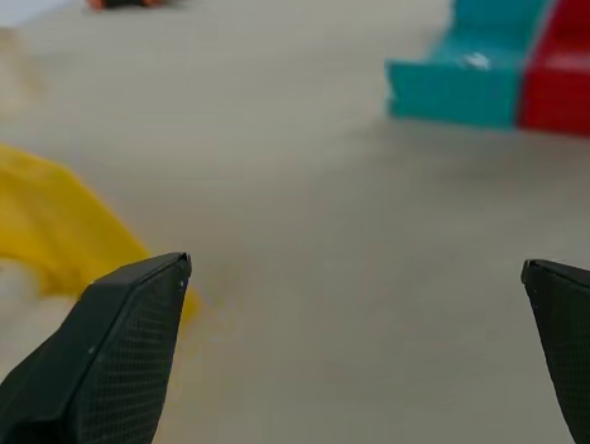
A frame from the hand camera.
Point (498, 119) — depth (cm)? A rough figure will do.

~27 cm

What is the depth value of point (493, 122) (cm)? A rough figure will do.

~28 cm

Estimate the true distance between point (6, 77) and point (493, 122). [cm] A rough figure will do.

~38 cm

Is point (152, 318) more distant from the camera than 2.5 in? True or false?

True

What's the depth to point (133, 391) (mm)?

~72 mm

